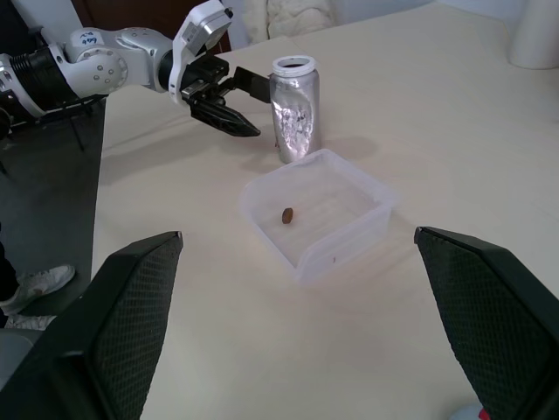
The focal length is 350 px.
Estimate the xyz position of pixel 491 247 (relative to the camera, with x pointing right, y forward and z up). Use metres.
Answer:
(0.048, 0.076, -0.009)

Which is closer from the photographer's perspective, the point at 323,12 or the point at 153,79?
the point at 153,79

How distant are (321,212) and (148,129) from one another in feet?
1.076

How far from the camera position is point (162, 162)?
45.2 cm

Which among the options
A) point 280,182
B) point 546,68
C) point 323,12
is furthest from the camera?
point 323,12

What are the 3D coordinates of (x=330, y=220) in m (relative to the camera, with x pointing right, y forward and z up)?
(0.055, 0.330, -0.013)

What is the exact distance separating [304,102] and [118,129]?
323 mm

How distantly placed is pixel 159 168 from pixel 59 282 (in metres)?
1.114

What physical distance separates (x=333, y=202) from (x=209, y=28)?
213 mm

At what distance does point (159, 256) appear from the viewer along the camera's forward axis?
8.3cm

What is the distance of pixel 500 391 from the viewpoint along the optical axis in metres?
0.066

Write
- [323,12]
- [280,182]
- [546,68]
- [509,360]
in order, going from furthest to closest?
[323,12], [546,68], [280,182], [509,360]

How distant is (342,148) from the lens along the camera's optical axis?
424 millimetres

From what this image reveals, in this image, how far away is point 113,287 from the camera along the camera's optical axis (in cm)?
6.5

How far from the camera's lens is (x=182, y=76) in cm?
37.5

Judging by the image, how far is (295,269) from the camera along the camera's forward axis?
289 mm

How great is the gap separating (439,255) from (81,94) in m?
0.398

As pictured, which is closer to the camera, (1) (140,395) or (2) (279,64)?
(1) (140,395)

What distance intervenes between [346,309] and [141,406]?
20.8 cm

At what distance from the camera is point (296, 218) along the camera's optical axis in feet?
1.114

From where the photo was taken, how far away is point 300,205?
35.4 centimetres

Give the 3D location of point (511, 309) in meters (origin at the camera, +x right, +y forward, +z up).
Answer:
(0.045, 0.063, -0.019)

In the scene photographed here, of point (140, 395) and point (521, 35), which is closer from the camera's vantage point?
point (140, 395)
